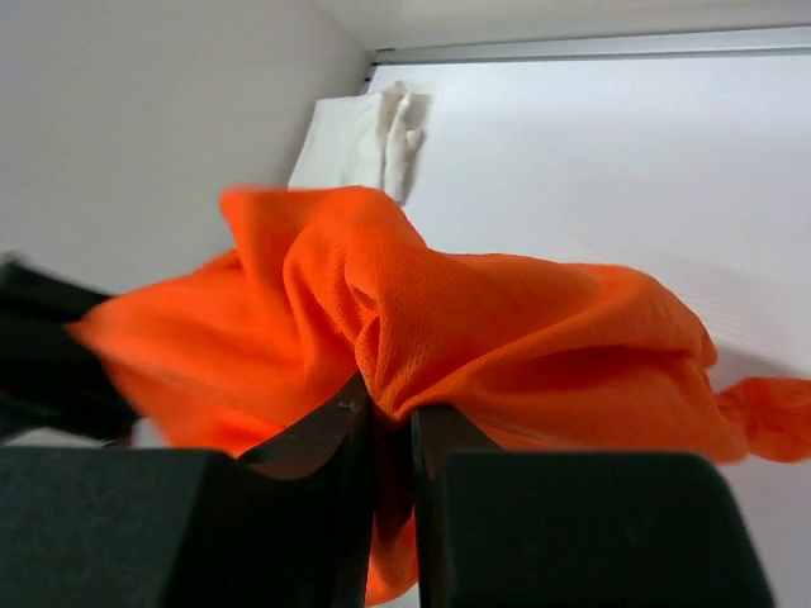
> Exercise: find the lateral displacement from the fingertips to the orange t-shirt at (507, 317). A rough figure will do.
right 29 mm
